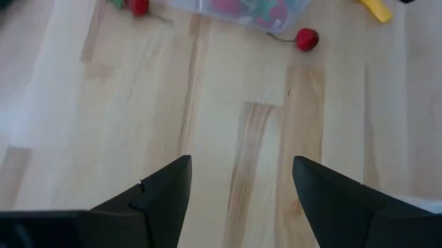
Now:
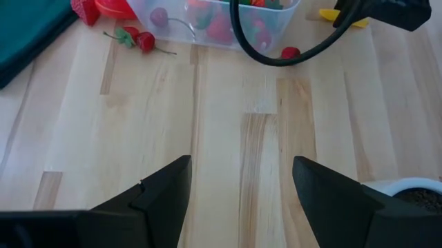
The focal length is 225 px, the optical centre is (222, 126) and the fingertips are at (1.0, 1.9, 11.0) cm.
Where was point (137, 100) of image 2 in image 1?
[123, 73]
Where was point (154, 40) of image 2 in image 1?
[148, 4]
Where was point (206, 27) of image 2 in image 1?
out of view
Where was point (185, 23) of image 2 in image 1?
out of view
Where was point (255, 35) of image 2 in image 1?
[269, 10]
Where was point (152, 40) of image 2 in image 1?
[145, 3]
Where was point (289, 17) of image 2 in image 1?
out of view
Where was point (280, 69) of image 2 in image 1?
[293, 54]
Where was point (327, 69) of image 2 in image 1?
[345, 59]
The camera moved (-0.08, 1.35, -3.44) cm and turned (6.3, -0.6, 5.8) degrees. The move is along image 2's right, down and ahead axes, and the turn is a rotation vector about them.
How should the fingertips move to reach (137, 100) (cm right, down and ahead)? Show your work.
Match in image 1: (123, 73)
Lens distortion: small
Corrected for the turn = (123, 73) rotated by (-6.3, 0.6, -5.8) degrees = (124, 109)
Disparity in x = 124 - 137 = -13 px
Pixels from centre = 124 - 222 = -98 px
Depth = (focal length * move right - pixels from centre * move ahead) / disparity = (225 * (-0.08) - (-98) * (-3.44)) / (-13) = (-18 - 337.12) / (-13) = -355.12 / (-13) = 27.3 cm
Right of the camera = (x - centre x) * depth / focal length = (137 - 222) * 27.3 / 225 = -10.3 cm
Down from the camera = (y - centre y) * depth / focal length = (100 - 126) * 27.3 / 225 = -3.2 cm
Offset = (right, down, depth) - fingertips = (-10.3, -3.2, 27.3) - (1.0, 1.9, 11.0) = (-11.3, -5.1, 16.3) cm
Would closing now pinch that exact spot? no
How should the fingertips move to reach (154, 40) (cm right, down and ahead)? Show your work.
Match in image 1: (148, 4)
Lens distortion: small
Corrected for the turn = (148, 4) rotated by (-6.3, 0.6, -5.8) degrees = (144, 42)
Disparity in x = 144 - 154 = -10 px
Pixels from centre = 144 - 222 = -78 px
Depth = (focal length * move right - pixels from centre * move ahead) / disparity = (225 * (-0.08) - (-78) * (-3.44)) / (-10) = (-18 - 268.32) / (-10) = -286.32 / (-10) = 28.6 cm
Right of the camera: about -8.8 cm
Down from the camera: about -11.0 cm
Offset = (right, down, depth) - fingertips = (-8.8, -11.0, 28.6) - (1.0, 1.9, 11.0) = (-9.8, -12.9, 17.6) cm
Would closing now pinch that exact spot? no
